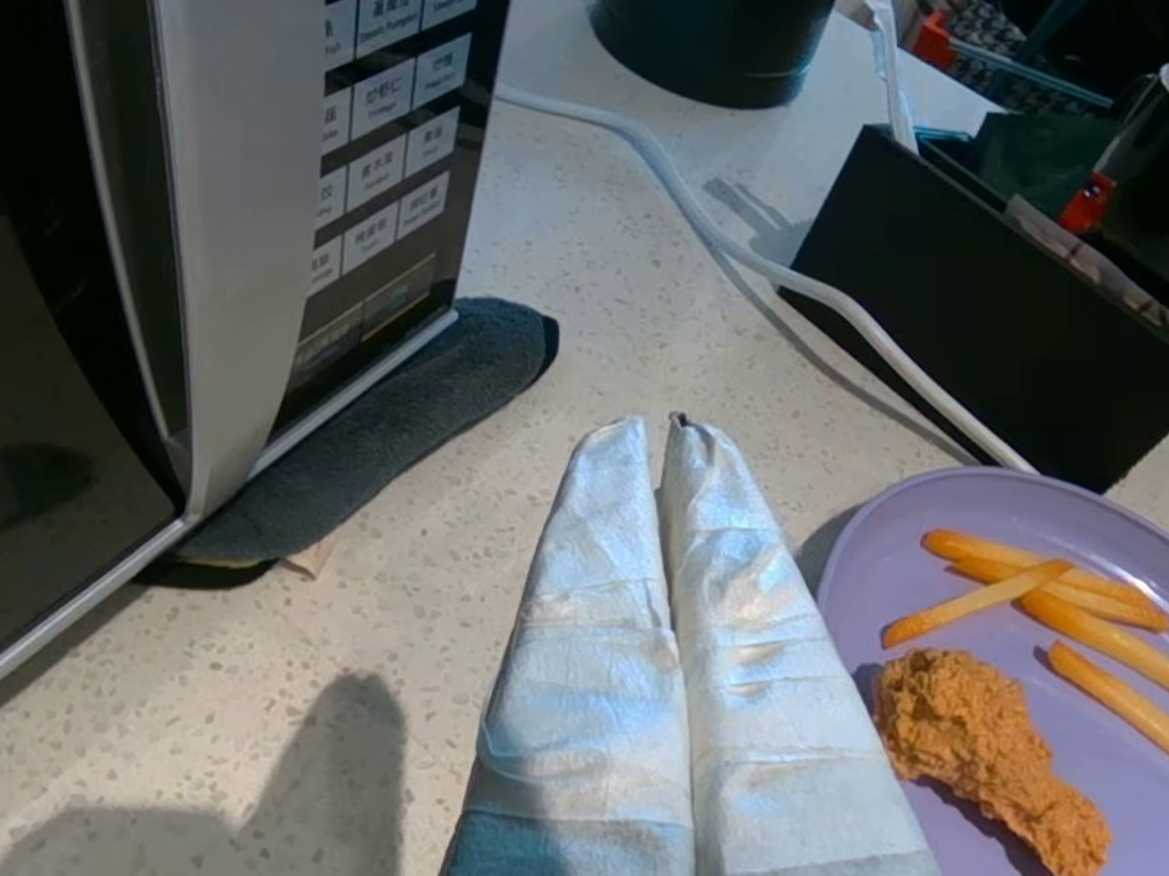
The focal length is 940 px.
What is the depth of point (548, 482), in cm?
34.6
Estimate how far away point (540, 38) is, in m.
0.549
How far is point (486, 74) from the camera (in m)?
0.260
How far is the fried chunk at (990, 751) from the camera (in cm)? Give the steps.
Actual size ≈ 8.3 cm
Edges: (876, 675), (1111, 832)
Apparent size = √((1111 − 876)² + (832 − 675)²) = 283 px
Distance = focal length × actual size / apparent size = 940 × 8.3 / 283 = 27.6 cm
